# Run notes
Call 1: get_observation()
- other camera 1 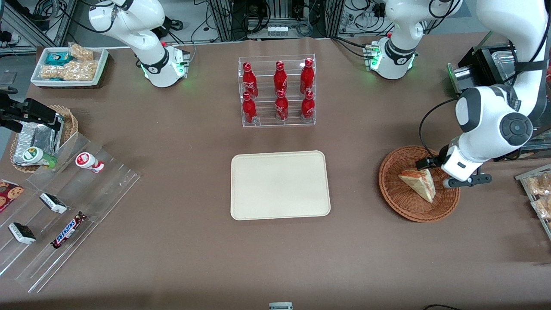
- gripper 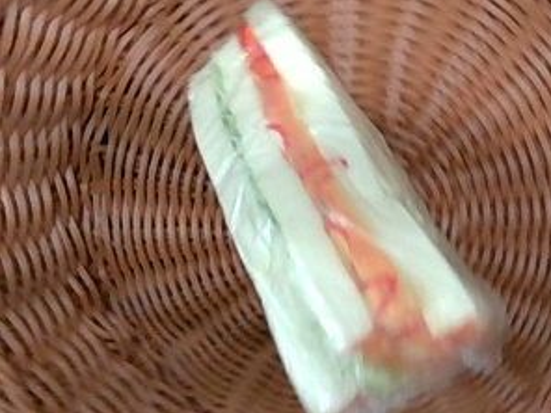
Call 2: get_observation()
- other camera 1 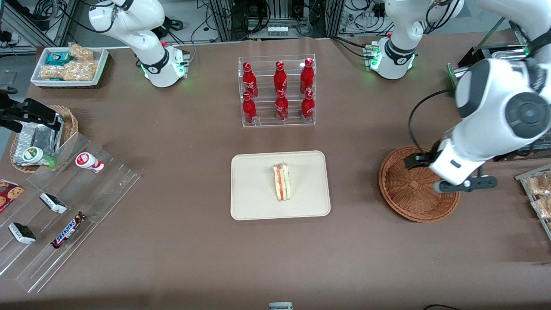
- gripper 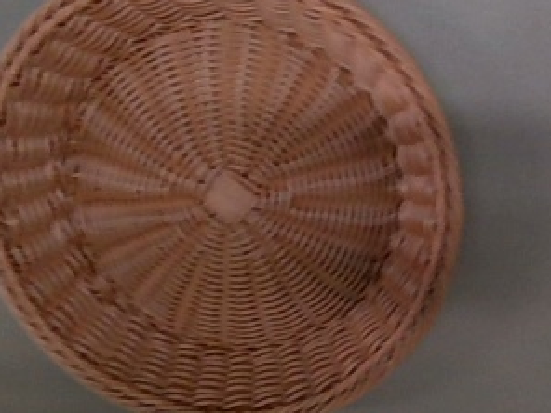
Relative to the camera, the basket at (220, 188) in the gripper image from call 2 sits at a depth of 48 cm.
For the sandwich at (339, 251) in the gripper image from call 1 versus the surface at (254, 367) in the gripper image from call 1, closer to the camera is the sandwich at (339, 251) in the gripper image from call 1.
